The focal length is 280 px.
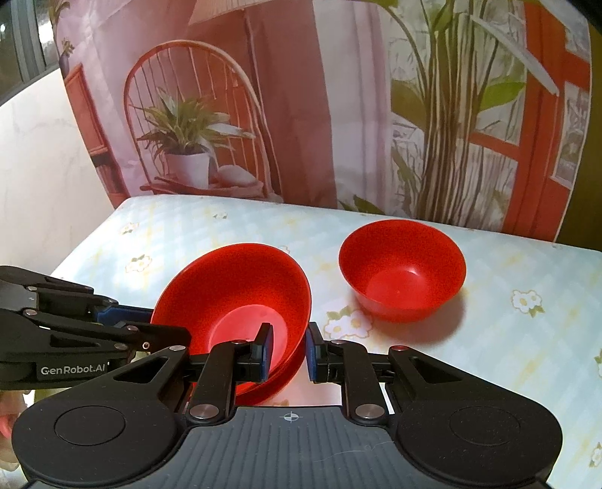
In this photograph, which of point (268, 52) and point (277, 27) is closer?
point (277, 27)

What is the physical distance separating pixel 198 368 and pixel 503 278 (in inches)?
13.03

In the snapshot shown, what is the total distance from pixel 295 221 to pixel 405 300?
20.1 centimetres

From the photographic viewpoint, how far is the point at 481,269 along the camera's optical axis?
0.905ft

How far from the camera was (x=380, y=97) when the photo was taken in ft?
1.075

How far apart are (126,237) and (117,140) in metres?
0.402

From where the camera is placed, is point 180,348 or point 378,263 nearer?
point 180,348

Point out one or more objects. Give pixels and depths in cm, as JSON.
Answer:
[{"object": "red bowl", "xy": [241, 293], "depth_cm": 20.1}, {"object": "pale floral cloth", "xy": [508, 324], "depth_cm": 21.5}]

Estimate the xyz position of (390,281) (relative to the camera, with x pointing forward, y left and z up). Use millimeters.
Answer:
(282, -106, -20)

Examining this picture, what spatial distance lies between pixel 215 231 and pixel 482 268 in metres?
0.370

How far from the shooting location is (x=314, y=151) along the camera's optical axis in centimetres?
44.2

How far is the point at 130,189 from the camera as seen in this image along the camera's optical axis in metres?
0.761

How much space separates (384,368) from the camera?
0.275ft

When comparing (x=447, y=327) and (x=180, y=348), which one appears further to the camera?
(x=447, y=327)

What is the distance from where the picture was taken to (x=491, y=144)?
0.932 ft

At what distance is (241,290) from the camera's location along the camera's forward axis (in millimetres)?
200

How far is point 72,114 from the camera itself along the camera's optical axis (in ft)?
2.356

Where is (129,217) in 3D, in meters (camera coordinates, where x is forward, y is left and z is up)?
(0.518, 0.334, 0.095)
